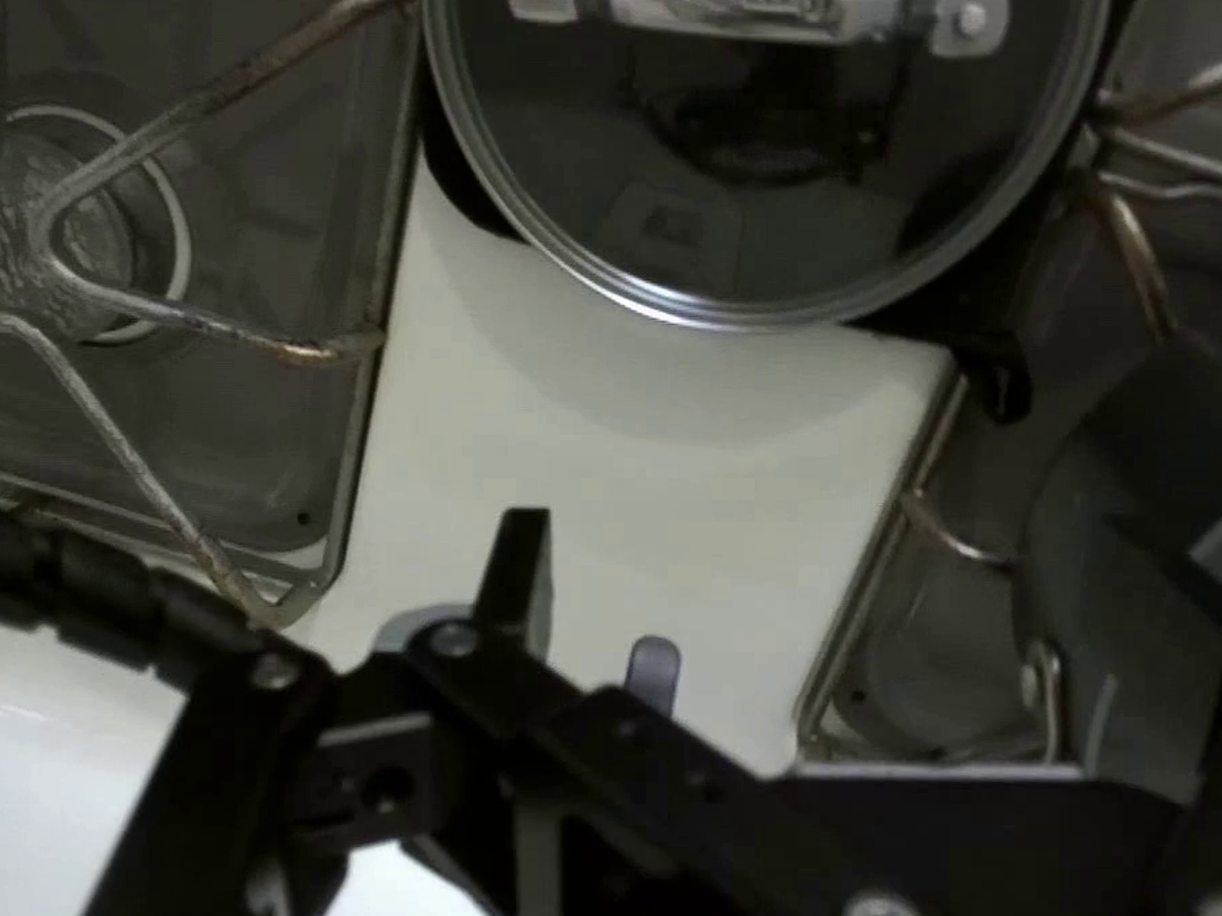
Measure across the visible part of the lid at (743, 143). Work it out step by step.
True size ≈ 15.9 cm
Opposite edges: (462, 143), (1062, 143)
Size in pixels = 1062 - 462 = 600 px
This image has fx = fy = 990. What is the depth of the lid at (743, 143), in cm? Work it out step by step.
Distance from the camera = focal length · true size / size in pixels = 990 · 15.9 / 600 = 26.2 cm
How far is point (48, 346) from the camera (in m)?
0.330
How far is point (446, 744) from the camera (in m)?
0.112
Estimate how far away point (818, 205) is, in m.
0.275
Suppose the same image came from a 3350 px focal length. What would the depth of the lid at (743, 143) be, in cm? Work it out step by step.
Distance from the camera = focal length · true size / size in pixels = 3350 · 15.9 / 600 = 88.8 cm
